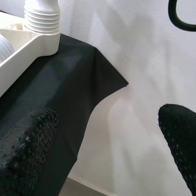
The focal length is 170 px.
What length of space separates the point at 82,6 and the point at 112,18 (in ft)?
0.187

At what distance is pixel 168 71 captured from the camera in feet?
1.040

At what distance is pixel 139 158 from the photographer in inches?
19.59

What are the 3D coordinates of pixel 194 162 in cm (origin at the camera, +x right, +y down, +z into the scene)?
(3.9, 2.7, 6.8)

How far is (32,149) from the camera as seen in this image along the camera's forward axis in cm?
6.8

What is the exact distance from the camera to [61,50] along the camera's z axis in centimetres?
30.8

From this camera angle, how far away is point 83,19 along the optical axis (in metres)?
0.303

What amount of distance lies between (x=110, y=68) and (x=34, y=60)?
152 mm

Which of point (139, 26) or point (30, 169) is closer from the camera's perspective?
point (30, 169)

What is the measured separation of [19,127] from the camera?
2.77 inches

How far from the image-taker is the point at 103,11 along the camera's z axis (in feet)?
0.937

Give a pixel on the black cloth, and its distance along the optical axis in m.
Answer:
(57, 82), 0.248 m

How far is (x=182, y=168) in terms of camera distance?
0.075 meters

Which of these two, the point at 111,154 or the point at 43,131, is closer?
the point at 43,131

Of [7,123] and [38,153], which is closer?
[38,153]

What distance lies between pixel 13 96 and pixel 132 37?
220 millimetres

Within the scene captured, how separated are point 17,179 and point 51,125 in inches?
1.32

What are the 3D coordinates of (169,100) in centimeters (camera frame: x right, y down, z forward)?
(15.2, 0.5, 35.4)
